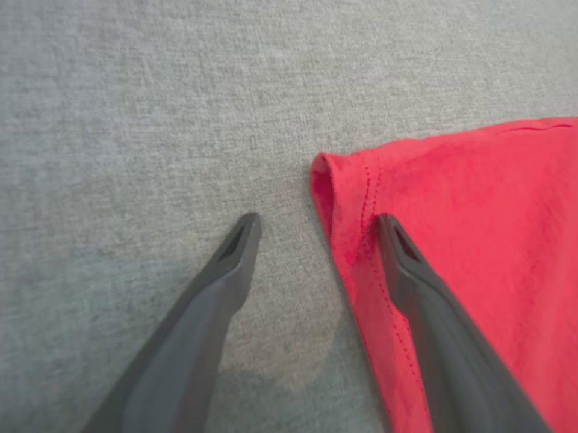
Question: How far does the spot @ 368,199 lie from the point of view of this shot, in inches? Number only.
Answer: 4.0

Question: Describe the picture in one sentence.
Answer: Two dark gripper fingers reach over a grey fabric-like surface, with a piece of red cloth with a stitched edge lying on the right.

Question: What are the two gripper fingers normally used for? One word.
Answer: Grasping

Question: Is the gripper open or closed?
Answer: It is open

